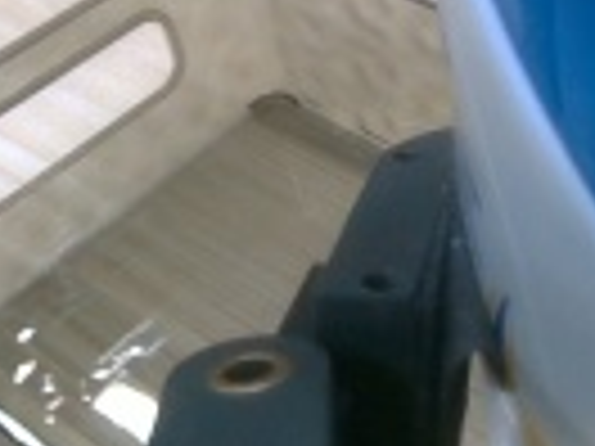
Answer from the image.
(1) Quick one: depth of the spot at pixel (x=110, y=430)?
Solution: 30.3 centimetres
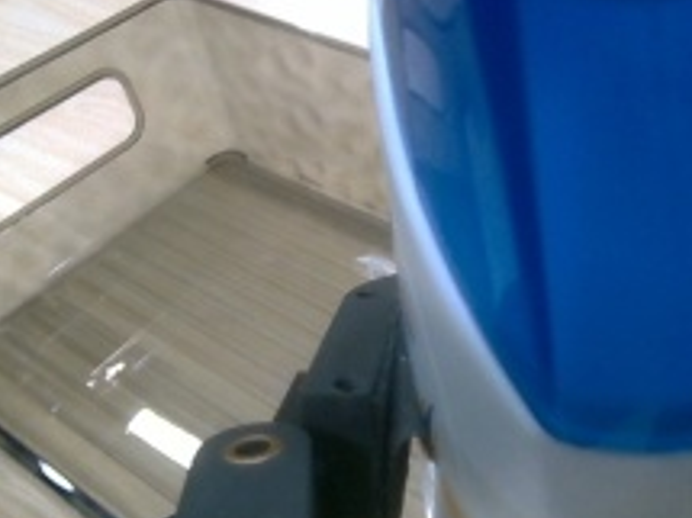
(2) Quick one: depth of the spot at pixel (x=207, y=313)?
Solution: 27.2 centimetres
